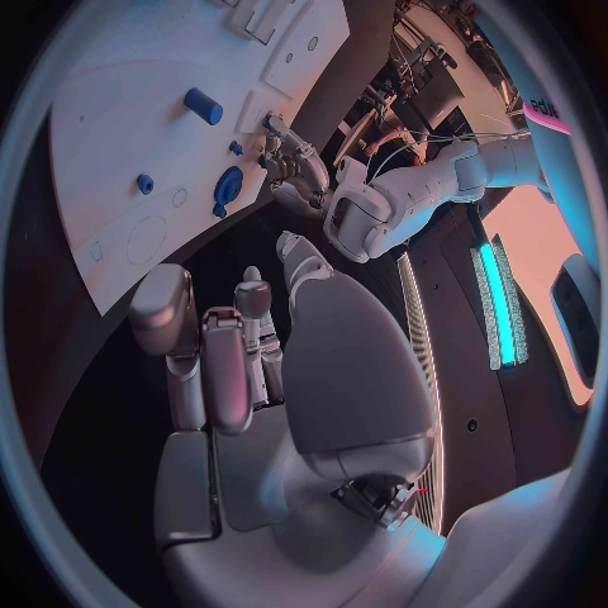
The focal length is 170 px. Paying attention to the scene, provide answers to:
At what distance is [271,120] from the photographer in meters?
0.205

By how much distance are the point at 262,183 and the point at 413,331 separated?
2012 mm

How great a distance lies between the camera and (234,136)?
0.625ft

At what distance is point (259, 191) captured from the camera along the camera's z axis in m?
0.408

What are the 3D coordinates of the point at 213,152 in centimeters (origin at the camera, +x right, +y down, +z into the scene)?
(-11.5, -16.3, 17.8)

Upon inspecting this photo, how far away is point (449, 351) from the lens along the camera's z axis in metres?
1.203

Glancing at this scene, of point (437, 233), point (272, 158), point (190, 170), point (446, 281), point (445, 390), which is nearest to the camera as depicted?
point (190, 170)

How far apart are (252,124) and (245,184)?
132 mm

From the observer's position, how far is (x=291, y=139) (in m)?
0.212

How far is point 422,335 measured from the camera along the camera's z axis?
5.191ft

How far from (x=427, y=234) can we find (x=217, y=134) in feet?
10.465

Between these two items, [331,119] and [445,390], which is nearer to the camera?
[331,119]

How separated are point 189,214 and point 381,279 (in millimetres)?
2050

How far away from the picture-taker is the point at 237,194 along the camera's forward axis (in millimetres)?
275

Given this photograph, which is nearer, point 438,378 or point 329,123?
point 329,123

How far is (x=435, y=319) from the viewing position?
1513mm

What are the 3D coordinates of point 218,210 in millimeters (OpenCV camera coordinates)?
(-145, -134, 270)
